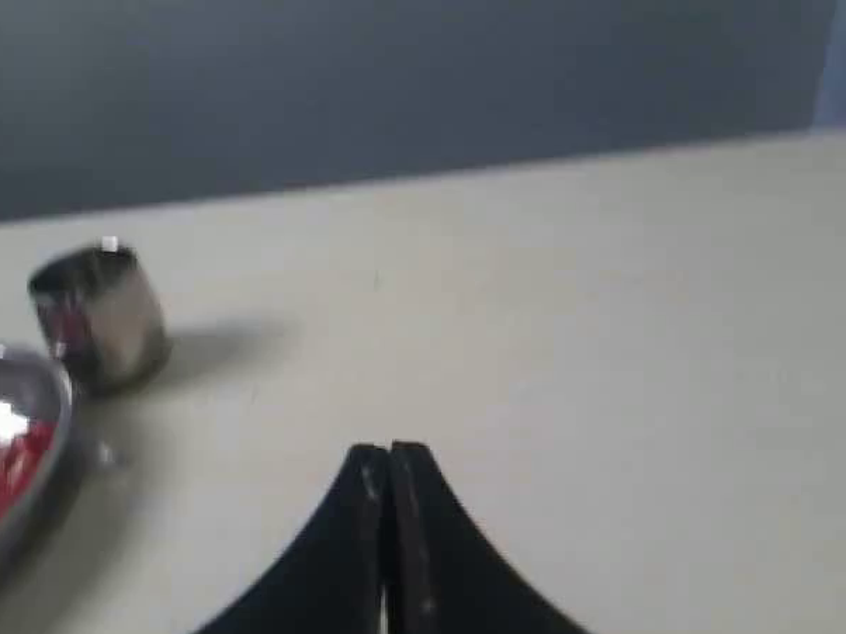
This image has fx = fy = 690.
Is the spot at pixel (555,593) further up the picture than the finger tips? Nope.
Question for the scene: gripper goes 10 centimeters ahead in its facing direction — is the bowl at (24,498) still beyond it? Yep
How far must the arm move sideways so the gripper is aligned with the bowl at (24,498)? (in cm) That's 17.7 centimeters to the left.
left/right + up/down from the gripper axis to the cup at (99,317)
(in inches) You'd move 7.1 inches to the left and 3.3 inches down.
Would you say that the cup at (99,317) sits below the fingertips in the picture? Nope.
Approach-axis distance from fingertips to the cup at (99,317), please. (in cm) 30.5 centimeters.
